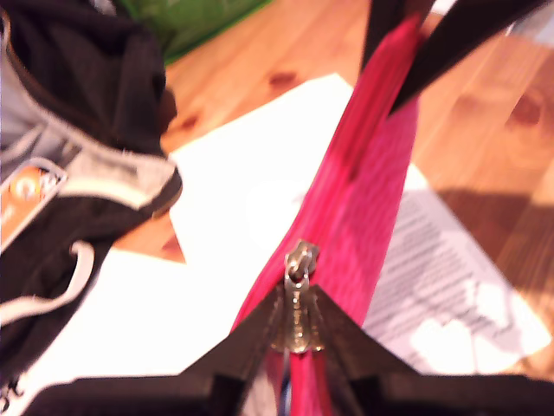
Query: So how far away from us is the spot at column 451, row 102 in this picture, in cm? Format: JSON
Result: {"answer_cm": 36.3}
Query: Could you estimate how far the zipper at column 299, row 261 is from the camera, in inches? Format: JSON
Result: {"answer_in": 4.7}
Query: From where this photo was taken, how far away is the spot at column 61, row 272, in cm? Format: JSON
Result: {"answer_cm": 33.1}
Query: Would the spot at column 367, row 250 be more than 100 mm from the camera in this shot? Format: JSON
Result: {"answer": true}
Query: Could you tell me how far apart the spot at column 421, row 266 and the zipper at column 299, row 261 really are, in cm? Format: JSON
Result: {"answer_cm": 20.7}
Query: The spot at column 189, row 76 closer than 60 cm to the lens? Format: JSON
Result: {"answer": true}
